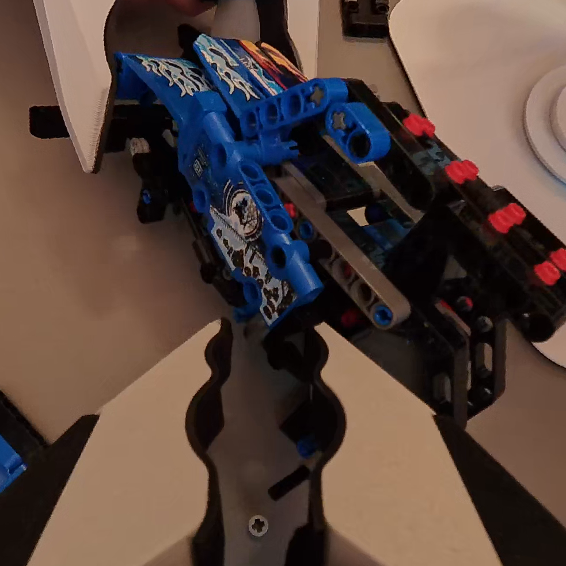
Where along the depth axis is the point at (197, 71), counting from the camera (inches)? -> 6.2 inches.
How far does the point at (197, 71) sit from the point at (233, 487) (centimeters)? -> 14.3 centimeters.
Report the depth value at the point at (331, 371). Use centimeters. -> 10.5 centimeters.
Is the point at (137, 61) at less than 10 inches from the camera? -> Yes.
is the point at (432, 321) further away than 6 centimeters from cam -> Yes.
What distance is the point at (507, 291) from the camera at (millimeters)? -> 108 millimeters.
